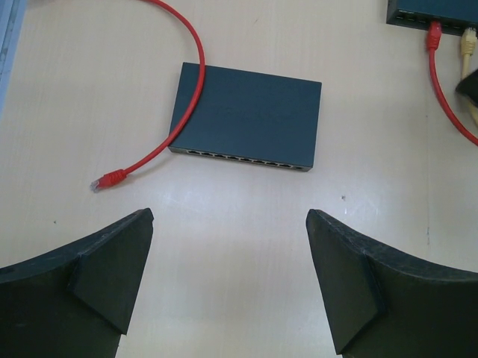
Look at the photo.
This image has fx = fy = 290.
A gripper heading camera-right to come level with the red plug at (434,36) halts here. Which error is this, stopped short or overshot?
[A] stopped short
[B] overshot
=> A
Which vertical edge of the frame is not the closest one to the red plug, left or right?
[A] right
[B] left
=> B
